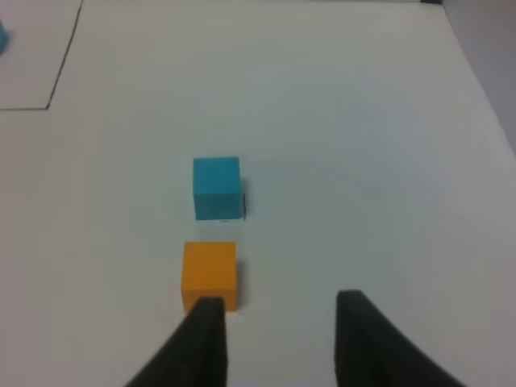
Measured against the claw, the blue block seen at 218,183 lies left.
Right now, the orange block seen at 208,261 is twenty-four centimetres from the gripper tips.
